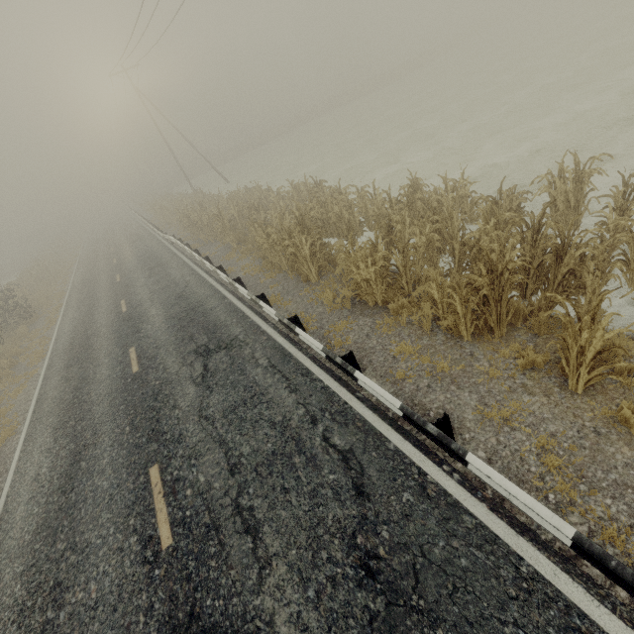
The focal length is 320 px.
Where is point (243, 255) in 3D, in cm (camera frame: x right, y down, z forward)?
(-331, -278, 1421)

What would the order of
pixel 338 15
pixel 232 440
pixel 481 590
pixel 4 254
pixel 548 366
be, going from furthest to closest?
pixel 4 254, pixel 338 15, pixel 232 440, pixel 548 366, pixel 481 590

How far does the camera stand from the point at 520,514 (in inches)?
147

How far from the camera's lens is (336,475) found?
4.75m

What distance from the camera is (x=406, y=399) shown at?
5535 millimetres

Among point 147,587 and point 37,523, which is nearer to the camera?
point 147,587

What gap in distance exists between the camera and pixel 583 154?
10859mm

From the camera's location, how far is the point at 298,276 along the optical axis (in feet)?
35.4

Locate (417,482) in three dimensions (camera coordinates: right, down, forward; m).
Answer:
(1.36, 2.25, 4.29)

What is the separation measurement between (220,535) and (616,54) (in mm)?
30226

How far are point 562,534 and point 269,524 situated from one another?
137 inches

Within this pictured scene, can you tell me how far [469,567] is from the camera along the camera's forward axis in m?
3.44

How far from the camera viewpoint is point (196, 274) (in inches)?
569

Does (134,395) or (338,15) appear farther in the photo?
(338,15)

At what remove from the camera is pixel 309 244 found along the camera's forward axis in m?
10.1

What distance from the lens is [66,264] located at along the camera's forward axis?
111ft

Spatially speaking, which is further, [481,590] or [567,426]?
[567,426]

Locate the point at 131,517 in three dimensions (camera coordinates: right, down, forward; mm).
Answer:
(-3225, 3483, 5504)

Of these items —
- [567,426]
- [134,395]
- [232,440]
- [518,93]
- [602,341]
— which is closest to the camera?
[602,341]

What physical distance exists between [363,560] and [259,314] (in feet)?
22.7
